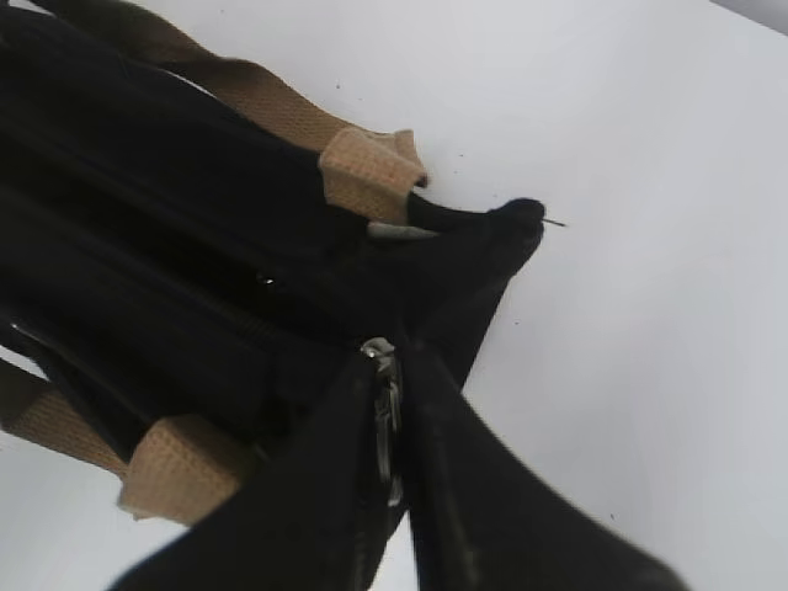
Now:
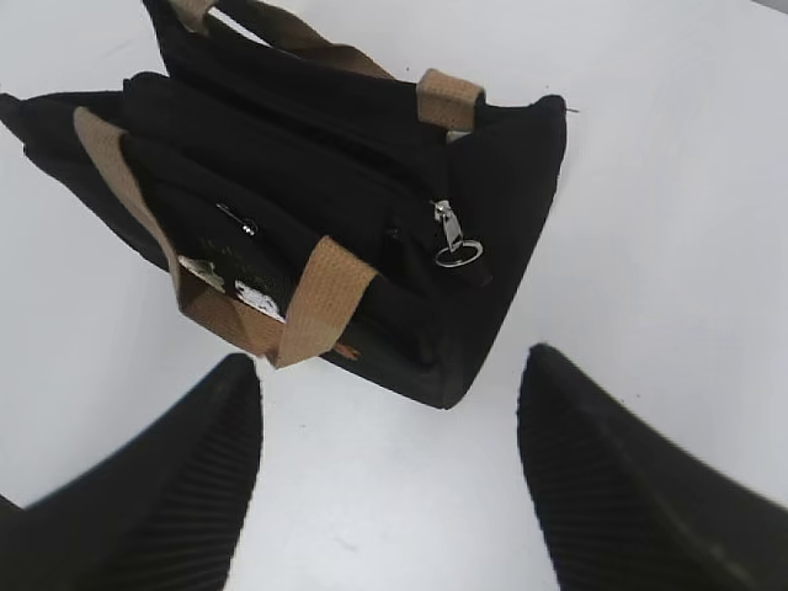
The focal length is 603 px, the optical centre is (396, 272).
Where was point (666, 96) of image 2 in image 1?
[659, 136]
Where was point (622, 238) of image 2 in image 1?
[601, 312]
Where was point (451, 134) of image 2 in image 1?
[374, 226]
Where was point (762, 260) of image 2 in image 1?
[768, 347]
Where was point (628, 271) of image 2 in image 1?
[607, 355]
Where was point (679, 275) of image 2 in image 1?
[668, 362]
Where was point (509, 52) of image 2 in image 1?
[469, 70]
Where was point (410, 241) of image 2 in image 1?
[303, 409]
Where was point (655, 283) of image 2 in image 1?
[640, 371]
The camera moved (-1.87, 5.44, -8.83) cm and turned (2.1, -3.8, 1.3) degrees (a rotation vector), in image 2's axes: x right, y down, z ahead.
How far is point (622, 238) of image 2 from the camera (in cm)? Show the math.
Match in image 1: (601, 312)
Lens distortion: small
With the camera's turn undone = (601, 312) rotated by (-2.1, 3.8, -1.3) degrees = (649, 330)
Shift in y = 330 − 238 = 92 px
Pixels from centre = 330 − 272 = 58 px
Depth = (focal length × move down − pixels from centre × move ahead) / shift = (603 × 5.44 − 58 × (-8.83)) / 92 = (3280.32 − (-512.14)) / 92 = 3792.46 / 92 = 41.2 cm
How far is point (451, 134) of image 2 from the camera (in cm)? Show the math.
Match in image 1: (374, 226)
Lens distortion: small
With the camera's turn undone = (374, 226) rotated by (-2.1, 3.8, -1.3) degrees = (413, 248)
Shift in y = 248 − 134 = 114 px
Pixels from centre = 248 − 272 = -24 px
Depth = (focal length × move down − pixels from centre × move ahead) / shift = (603 × 5.44 − (-24) × (-8.83)) / 114 = (3280.32 − 211.92) / 114 = 3068.4 / 114 = 26.9 cm
